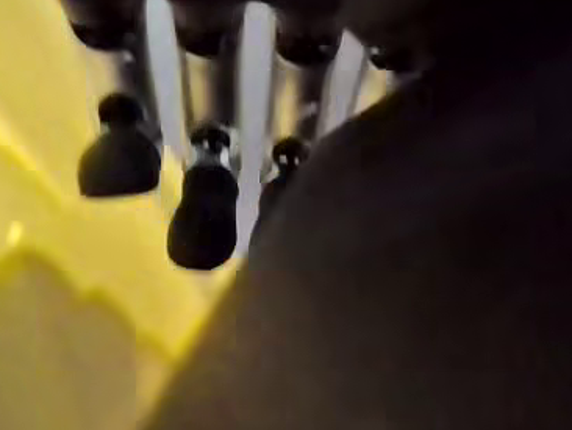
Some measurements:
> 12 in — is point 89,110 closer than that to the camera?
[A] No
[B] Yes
[B]
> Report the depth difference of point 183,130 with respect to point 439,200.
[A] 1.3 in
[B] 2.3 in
[A]
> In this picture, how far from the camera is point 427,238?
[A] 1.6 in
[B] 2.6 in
[B]
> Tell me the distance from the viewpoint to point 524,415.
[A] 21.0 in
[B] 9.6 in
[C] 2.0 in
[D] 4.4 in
[C]
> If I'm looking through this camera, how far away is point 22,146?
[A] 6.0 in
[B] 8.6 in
[A]
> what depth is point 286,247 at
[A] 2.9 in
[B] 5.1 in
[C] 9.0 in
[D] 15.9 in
[A]
